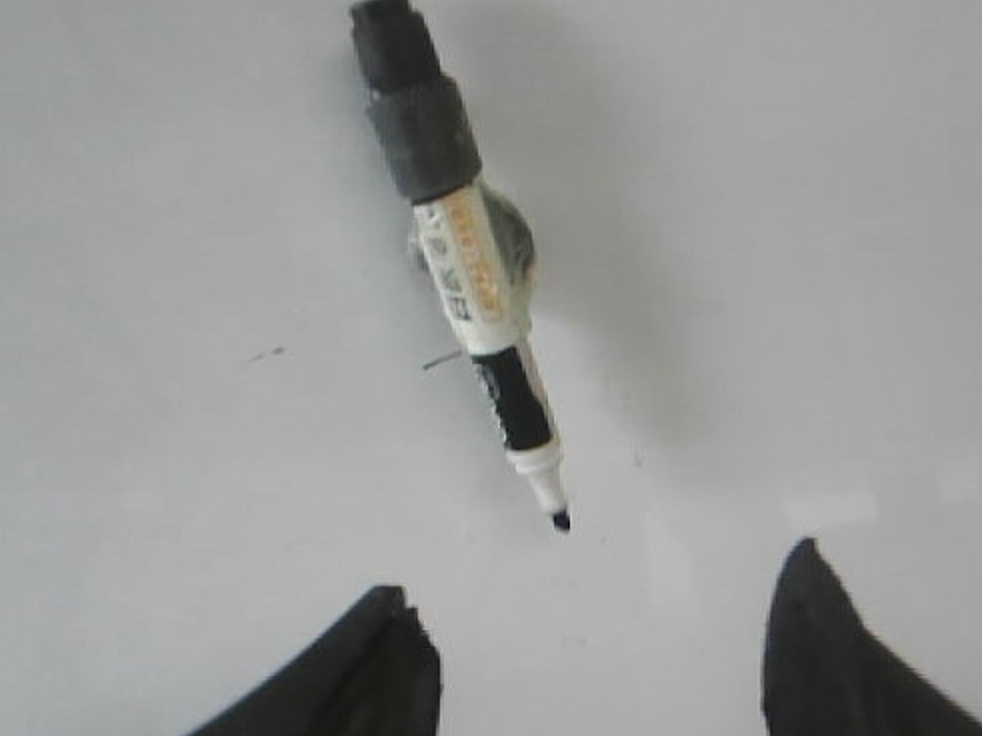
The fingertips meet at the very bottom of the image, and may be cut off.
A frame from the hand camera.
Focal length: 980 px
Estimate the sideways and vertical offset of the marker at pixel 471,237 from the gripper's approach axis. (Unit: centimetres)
You'd move 2.7 centimetres to the left and 3.6 centimetres up.
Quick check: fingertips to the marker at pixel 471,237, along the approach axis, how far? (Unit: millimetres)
Still 125 millimetres.
